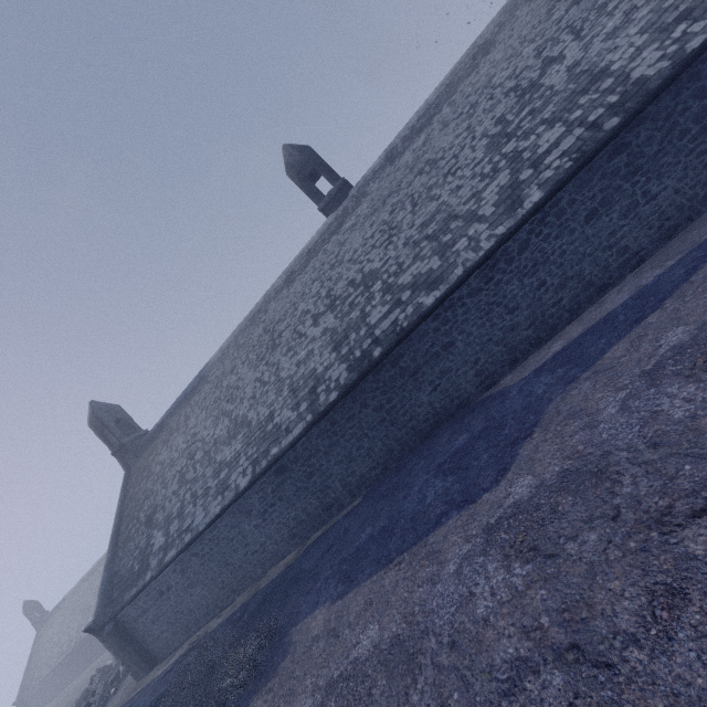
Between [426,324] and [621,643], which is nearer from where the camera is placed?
[621,643]

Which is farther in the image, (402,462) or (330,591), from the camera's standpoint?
(402,462)

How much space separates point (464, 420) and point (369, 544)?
4.03 m

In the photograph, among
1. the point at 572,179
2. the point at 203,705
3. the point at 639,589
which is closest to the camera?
the point at 639,589

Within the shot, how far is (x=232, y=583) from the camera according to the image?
13633 millimetres

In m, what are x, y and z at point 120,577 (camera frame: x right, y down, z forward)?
(-10.67, 10.26, 16.22)

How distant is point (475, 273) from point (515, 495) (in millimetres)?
6130

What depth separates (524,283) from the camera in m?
9.40

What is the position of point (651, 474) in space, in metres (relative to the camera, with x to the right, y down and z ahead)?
(3.27, 1.33, 3.89)

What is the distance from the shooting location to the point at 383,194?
14562 millimetres

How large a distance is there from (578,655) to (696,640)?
909 mm

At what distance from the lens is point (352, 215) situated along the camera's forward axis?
1566cm

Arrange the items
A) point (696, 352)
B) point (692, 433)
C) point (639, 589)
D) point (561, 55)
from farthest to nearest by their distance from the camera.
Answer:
point (561, 55) > point (696, 352) > point (692, 433) > point (639, 589)

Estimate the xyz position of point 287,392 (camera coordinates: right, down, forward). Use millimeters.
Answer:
(-2419, 1443, 13008)

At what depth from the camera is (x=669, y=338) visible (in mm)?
5531

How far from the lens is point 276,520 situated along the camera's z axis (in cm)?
1262

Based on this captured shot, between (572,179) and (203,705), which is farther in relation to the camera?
(572,179)

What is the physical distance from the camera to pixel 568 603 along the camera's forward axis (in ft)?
11.4

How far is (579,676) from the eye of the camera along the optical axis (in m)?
2.91

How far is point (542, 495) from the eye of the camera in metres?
4.95

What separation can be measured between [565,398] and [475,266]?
4.31 metres

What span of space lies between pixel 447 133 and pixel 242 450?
14.2 meters

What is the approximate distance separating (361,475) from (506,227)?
848cm
